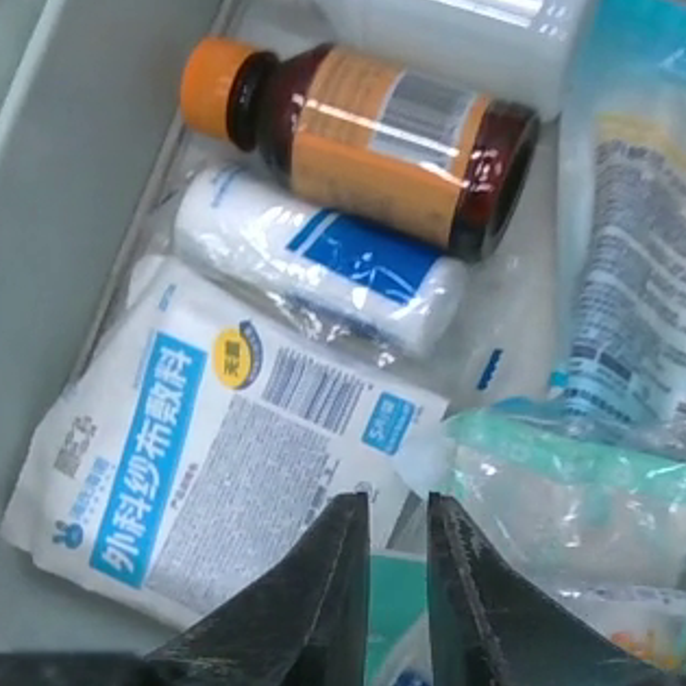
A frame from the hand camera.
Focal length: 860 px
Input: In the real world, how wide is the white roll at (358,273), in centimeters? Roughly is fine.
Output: My estimate is 3 cm.
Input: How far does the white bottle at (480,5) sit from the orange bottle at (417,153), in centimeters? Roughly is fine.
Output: Straight line: 4 cm.
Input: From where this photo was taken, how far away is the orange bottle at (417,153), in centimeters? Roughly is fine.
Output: 22 cm from the camera.
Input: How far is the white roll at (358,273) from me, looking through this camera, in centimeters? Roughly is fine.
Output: Depth: 24 cm.
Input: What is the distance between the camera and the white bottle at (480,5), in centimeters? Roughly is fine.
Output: Close to 22 cm.
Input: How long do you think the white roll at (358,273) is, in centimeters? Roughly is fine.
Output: Somewhere around 9 cm.
